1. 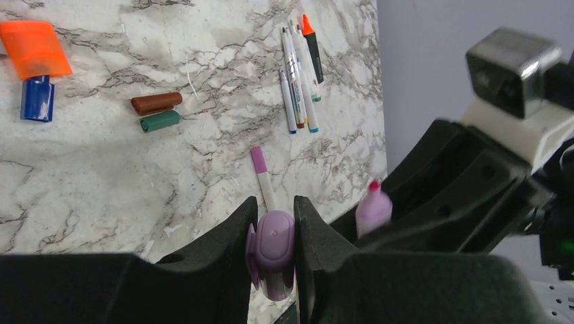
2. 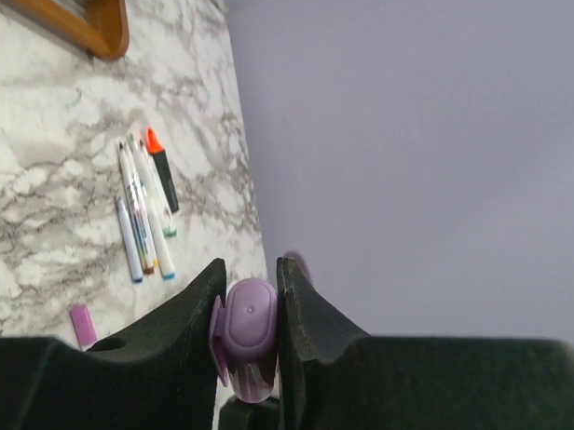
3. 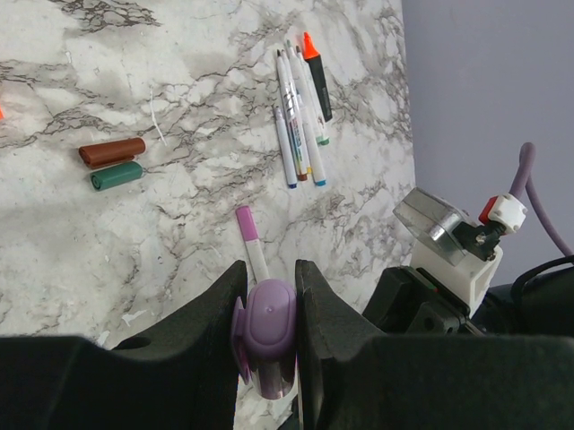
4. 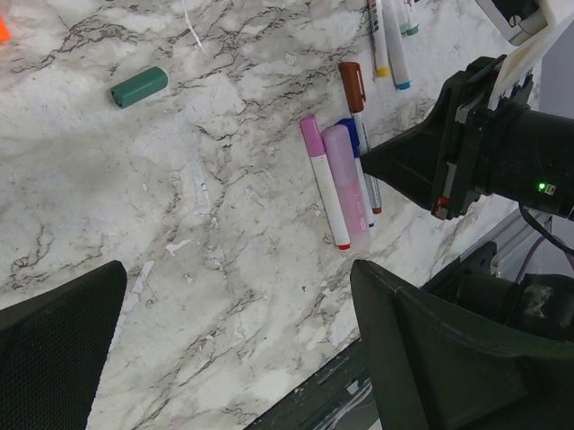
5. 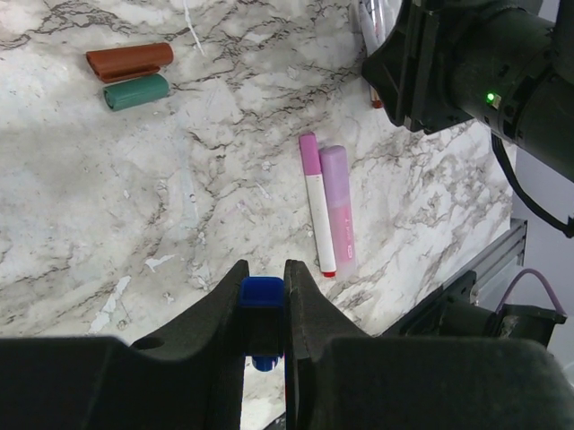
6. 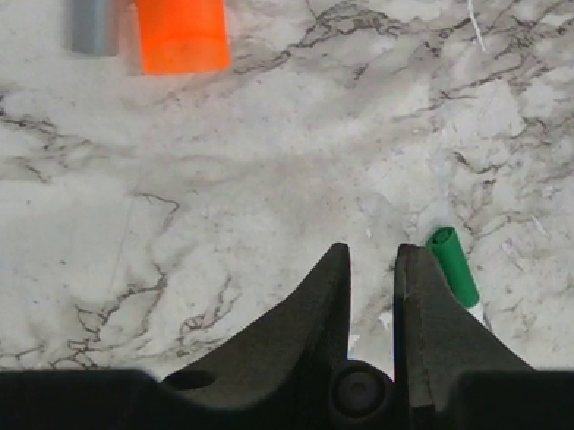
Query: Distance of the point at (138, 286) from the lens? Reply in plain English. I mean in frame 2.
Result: Roughly 39.2 cm.
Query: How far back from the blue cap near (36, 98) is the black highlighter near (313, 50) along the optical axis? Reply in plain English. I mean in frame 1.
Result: Around 25.8 cm deeper.
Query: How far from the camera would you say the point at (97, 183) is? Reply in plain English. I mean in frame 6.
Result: 22.2 cm or so.
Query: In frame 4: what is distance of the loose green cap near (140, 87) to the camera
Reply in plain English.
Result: It's about 20.7 cm away.
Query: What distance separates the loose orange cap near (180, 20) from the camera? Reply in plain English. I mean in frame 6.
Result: Around 20.1 cm.
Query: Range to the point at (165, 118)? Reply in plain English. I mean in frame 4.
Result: About 22.9 cm.
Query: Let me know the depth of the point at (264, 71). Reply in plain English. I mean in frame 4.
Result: Depth: 27.2 cm.
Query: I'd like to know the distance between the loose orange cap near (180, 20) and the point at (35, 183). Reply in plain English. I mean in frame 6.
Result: Approximately 6.9 cm.
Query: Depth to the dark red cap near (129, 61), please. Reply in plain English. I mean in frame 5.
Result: 18.9 cm.
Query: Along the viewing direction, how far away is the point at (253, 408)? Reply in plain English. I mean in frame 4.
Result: It's about 32.1 cm away.
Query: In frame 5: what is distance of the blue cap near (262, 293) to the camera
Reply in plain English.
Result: Depth: 11.5 cm.
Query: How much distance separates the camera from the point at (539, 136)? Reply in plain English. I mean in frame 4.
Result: Approximately 24.1 cm.
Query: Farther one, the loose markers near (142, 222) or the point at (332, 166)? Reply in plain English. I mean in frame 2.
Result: Farther: the point at (332, 166)
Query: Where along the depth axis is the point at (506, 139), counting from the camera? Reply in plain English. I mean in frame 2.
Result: Its depth is about 70.7 cm.
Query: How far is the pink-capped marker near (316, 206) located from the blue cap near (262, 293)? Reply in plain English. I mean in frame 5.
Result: That's roughly 19.5 cm.
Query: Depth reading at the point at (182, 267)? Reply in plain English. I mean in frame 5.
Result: Around 24.0 cm.
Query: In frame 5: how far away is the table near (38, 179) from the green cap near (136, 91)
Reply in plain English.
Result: Looks like 6.2 cm.
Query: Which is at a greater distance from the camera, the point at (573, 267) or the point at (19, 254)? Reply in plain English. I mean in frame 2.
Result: The point at (573, 267) is farther.
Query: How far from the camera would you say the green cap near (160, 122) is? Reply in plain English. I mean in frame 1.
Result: Around 23.8 cm.
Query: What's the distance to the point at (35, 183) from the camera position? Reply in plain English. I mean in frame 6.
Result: I'd estimate 21.6 cm.
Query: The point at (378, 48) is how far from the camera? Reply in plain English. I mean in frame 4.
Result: About 33.9 cm.
